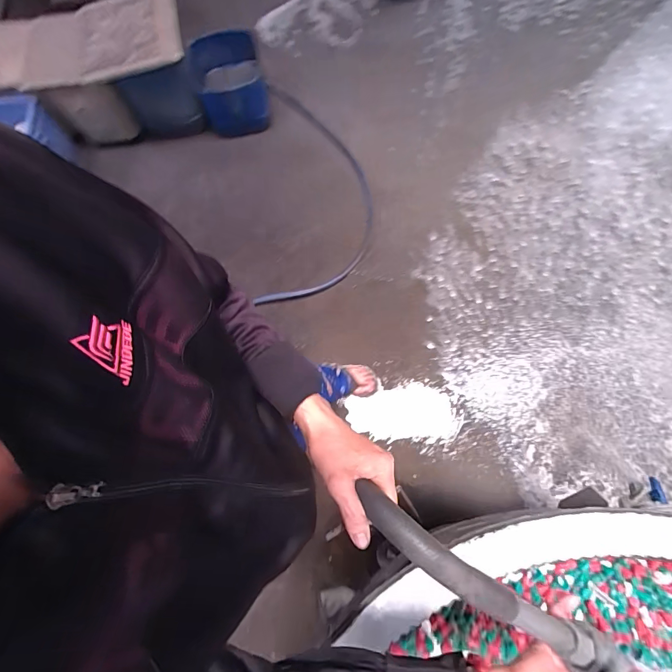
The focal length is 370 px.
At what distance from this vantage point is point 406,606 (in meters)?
0.450

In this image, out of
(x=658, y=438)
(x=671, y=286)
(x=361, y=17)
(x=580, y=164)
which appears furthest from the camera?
(x=361, y=17)

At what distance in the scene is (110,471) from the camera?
0.192 metres

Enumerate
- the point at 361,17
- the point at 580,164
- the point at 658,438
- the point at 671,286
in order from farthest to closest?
the point at 361,17 > the point at 580,164 > the point at 671,286 > the point at 658,438

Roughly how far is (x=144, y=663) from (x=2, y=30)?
203.1 cm

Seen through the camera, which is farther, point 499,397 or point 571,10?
point 571,10

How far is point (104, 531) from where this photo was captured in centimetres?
18.8

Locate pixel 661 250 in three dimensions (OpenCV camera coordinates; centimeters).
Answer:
(129.8, -34.1, 149.4)

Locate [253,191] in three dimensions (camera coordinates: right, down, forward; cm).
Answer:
(-35.5, -62.6, 161.7)

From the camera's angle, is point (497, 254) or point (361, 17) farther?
point (361, 17)

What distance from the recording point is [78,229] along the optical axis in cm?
19.9

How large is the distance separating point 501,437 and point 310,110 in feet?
5.380

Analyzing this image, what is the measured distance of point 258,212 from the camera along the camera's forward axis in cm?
163.7

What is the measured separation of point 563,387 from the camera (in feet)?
4.468

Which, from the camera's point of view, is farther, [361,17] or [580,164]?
[361,17]

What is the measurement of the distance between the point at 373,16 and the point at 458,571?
7.675 ft

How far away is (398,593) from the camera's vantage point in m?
0.456

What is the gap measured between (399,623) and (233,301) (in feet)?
1.389

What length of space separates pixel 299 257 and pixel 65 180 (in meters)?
1.351

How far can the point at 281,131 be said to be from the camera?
1620 mm

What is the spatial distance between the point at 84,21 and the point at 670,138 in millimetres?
2392

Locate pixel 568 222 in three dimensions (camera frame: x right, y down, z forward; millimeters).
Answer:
(961, -469, 1551)

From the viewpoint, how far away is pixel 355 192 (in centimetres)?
158.1
